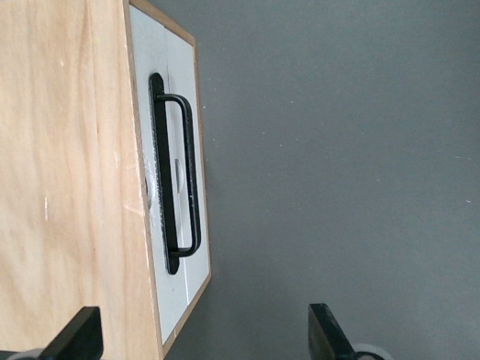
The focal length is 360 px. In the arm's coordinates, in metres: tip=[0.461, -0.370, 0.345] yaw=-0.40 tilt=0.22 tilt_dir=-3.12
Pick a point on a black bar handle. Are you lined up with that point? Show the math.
Black bar handle: pixel (159, 97)
Going straight down, the gripper lands at: (270, 193)
Gap right in the image: about -0.091 m
Gap up in the image: about 0.122 m
Image right, in the arm's axes = (cos(yaw), sin(yaw)) = (cos(-0.40), sin(-0.40)) = (0.921, -0.389)
Image up, in the arm's axes = (-sin(yaw), cos(yaw)) = (0.389, 0.921)
Move = gap right * image right + gap up * image up = -0.091 * (0.921, -0.389) + 0.122 * (0.389, 0.921) = (-0.036, 0.148) m
New position = tip + move = (0.461, -0.370) + (-0.036, 0.148) = (0.425, -0.222) m
Distance to move = sqrt((-0.036)^2 + 0.148^2) = 0.152 m
Lined up (within 0.02 m)? 0.152 >= 0.02, so no
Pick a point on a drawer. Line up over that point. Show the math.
Drawer: pixel (51, 218)
Going straight down, the gripper lands at: (270, 193)
Gap right in the image: about -0.189 m
Gap up in the image: about 0.012 m, after correcting for the viewing angle (in raw pixels, the point is below the landing spot)
Image right, in the arm's axes = (cos(yaw), sin(yaw)) = (cos(-0.40), sin(-0.40)) = (0.921, -0.389)
Image up, in the arm's axes = (-sin(yaw), cos(yaw)) = (0.389, 0.921)
Move = gap right * image right + gap up * image up = -0.189 * (0.921, -0.389) + 0.012 * (0.389, 0.921) = (-0.169, 0.085) m
New position = tip + move = (0.461, -0.370) + (-0.169, 0.085) = (0.292, -0.285) m
Distance to move = sqrt((-0.169)^2 + 0.085^2) = 0.189 m
Already lined up (within 0.02 m)? 0.189 >= 0.02, so no
